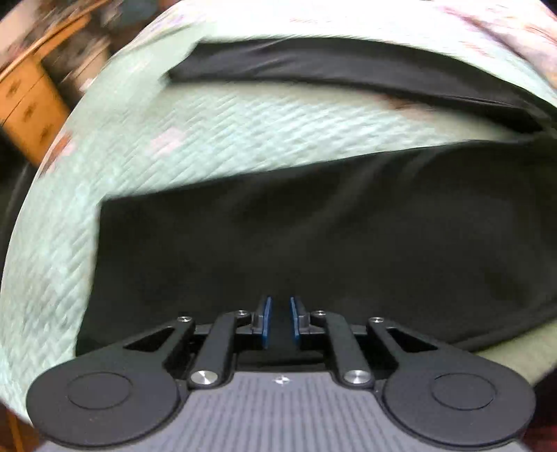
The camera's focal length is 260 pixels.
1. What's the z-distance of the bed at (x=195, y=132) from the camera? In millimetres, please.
288 millimetres
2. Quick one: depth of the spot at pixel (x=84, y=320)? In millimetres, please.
186 millimetres
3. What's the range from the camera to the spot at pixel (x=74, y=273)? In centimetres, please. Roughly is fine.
21 centimetres
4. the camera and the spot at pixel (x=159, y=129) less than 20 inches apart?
yes
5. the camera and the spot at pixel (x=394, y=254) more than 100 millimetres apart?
yes
